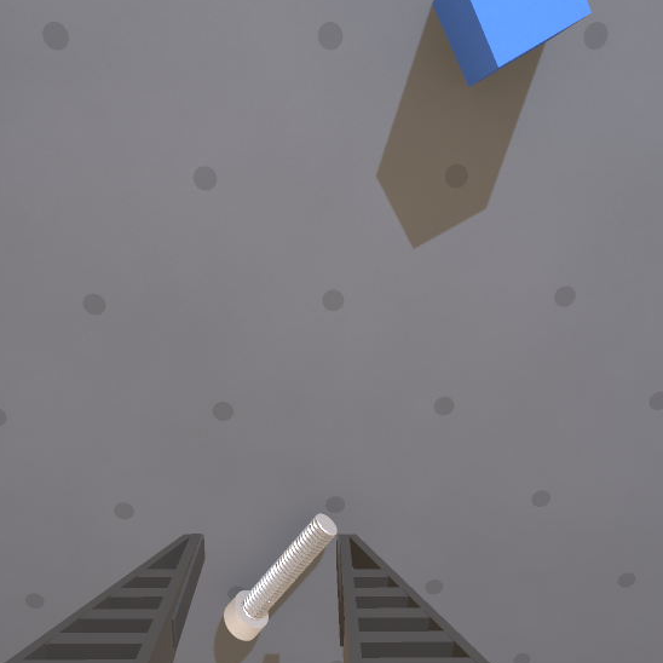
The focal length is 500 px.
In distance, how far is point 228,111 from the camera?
12.0 cm

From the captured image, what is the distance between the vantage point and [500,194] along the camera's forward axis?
12.7 cm

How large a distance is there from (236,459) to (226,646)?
0.227ft

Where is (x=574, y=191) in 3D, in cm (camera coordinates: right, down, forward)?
(6.2, -3.6, 12.8)

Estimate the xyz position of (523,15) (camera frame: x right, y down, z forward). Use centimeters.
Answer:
(3.8, -6.3, 9.8)

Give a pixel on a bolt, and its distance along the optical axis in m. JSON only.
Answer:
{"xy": [278, 577], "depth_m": 0.145}

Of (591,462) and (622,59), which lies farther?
(591,462)

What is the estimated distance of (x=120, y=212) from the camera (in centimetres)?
12.6

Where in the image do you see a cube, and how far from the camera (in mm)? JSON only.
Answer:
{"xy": [503, 26], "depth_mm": 99}

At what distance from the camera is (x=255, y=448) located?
0.475 ft

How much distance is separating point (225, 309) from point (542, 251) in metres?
0.086

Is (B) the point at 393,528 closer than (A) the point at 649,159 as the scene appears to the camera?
No

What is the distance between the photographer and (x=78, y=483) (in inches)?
5.75

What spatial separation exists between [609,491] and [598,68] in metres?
0.119

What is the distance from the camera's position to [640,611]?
0.165 m

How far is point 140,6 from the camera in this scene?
0.114 meters

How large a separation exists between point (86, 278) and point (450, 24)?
4.24 inches

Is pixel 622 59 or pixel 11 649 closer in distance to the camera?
pixel 622 59

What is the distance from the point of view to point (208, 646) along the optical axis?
0.537 ft
